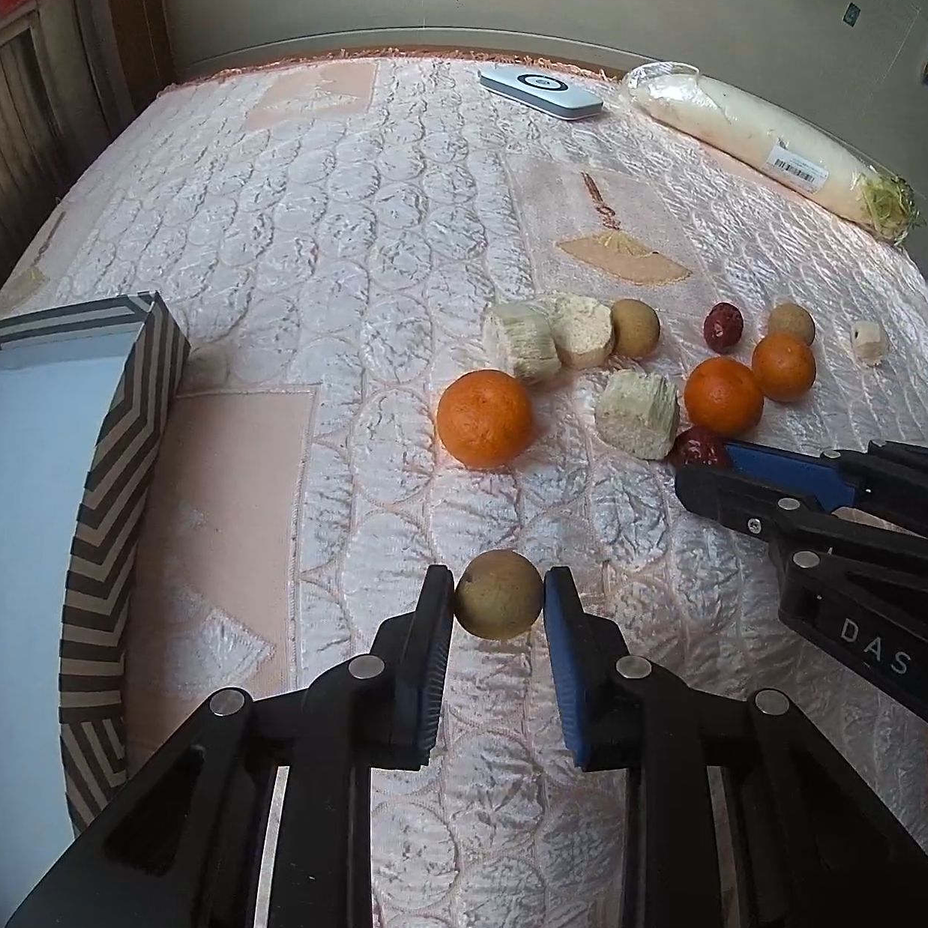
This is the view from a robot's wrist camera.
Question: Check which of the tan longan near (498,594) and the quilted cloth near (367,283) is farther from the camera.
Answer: The quilted cloth.

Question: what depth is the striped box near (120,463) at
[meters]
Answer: ~0.114 m.

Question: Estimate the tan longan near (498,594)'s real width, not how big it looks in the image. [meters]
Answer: ~0.023 m.

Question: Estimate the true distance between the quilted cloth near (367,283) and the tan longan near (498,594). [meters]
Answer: ~0.144 m.

